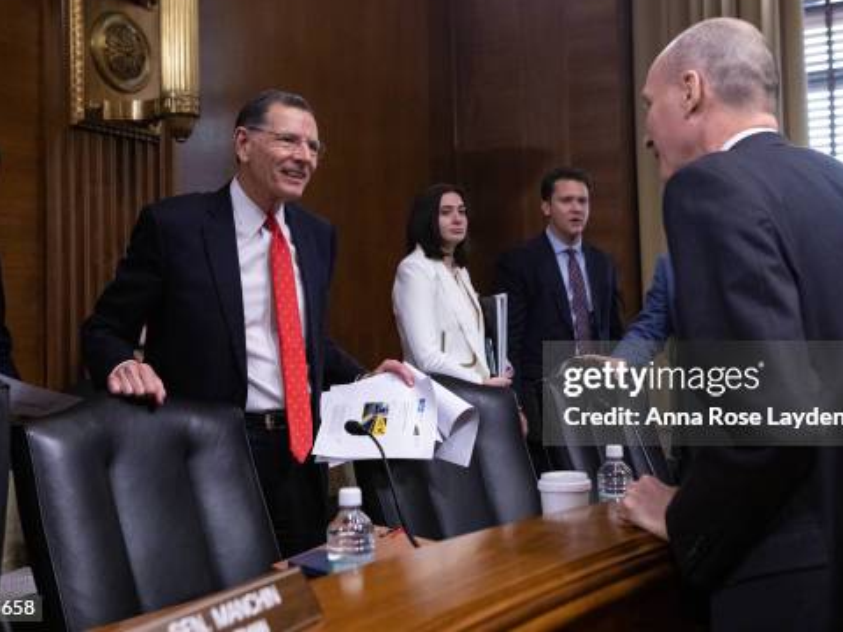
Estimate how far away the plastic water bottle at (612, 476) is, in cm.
207.6
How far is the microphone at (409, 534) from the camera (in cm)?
187.0
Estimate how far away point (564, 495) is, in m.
1.783
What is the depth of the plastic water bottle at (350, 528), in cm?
162.5
